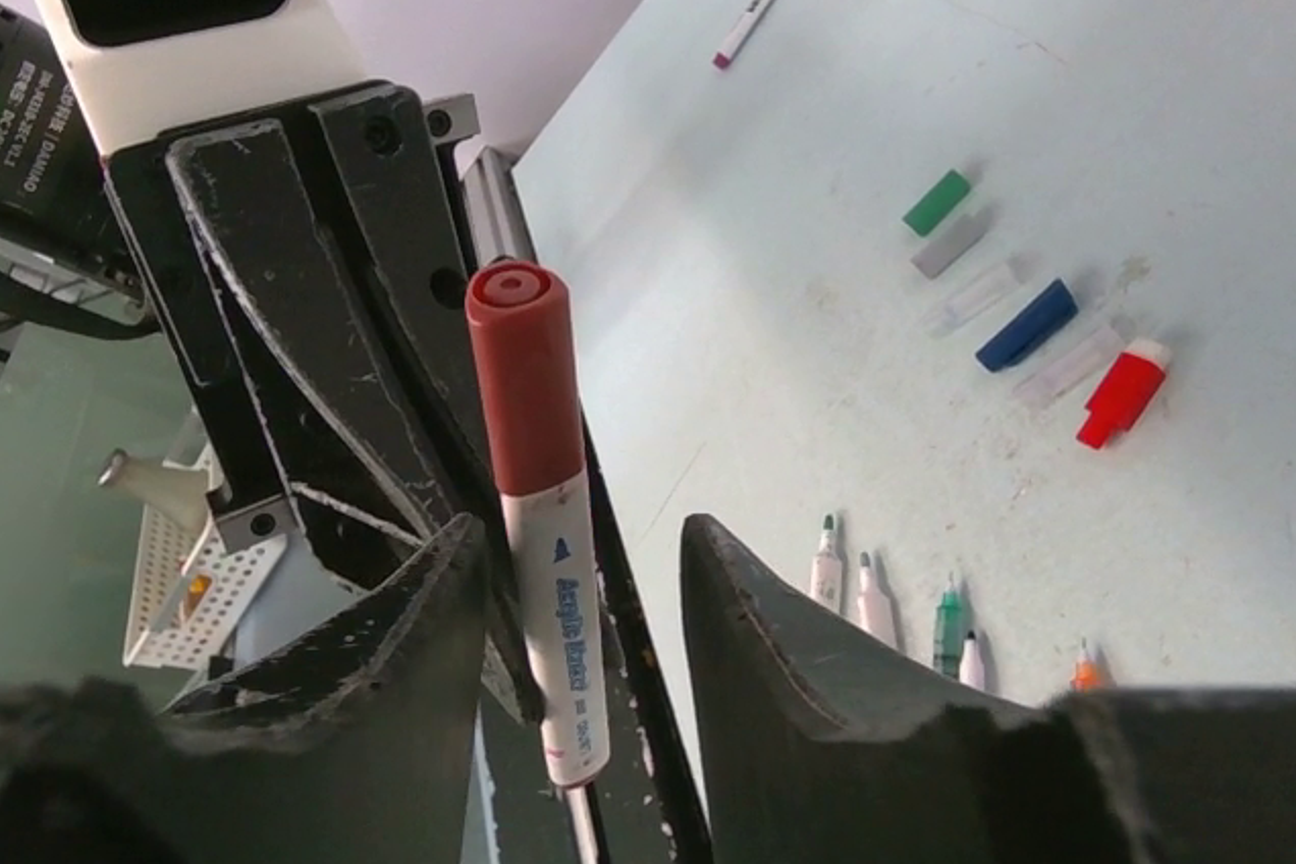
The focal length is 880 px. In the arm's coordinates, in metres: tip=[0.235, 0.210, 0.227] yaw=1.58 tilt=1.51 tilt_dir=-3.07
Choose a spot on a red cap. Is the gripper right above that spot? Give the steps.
Red cap: at (516, 296)
Spot straight below the gripper: (1123, 743)
Error right in the picture ≈ 0.037 m, after correcting for the viewing angle (in raw pixels, the point is left of the landing spot)
Error up in the picture ≈ 0.001 m
Picture right, in the arm's axes = (cos(yaw), sin(yaw)) = (cos(1.58), sin(1.58)) = (-0.009, 1.000)
Picture up, in the arm's axes = (-sin(yaw), cos(yaw)) = (-1.000, -0.009)
Move = error right × picture right + error up × picture up = 0.037 × (-0.009, 1.000) + 0.001 × (-1.000, -0.009) = (-0.001, 0.037) m
Goal = tip + move = (0.235, 0.210) + (-0.001, 0.037) = (0.234, 0.247) m
Distance to move = √((-0.001)² + 0.037²) = 0.037 m
Lined up (within 0.02 m)? 0.037 ≥ 0.02, so no
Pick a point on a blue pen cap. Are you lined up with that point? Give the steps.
Blue pen cap: at (1050, 312)
Spot straight below the gripper: (1123, 743)
Error right in the picture ≈ 0.028 m, after correcting for the viewing angle (in raw pixels, the point is left of the landing spot)
Error up in the picture ≈ 0.151 m
Picture right, in the arm's axes = (cos(yaw), sin(yaw)) = (cos(1.58), sin(1.58)) = (-0.009, 1.000)
Picture up, in the arm's axes = (-sin(yaw), cos(yaw)) = (-1.000, -0.009)
Move = error right × picture right + error up × picture up = 0.028 × (-0.009, 1.000) + 0.151 × (-1.000, -0.009) = (-0.151, 0.027) m
Goal = tip + move = (0.235, 0.210) + (-0.151, 0.027) = (0.084, 0.237) m
Distance to move = √((-0.151)² + 0.027²) = 0.153 m
Lined up (within 0.02 m)? 0.153 ≥ 0.02, so no
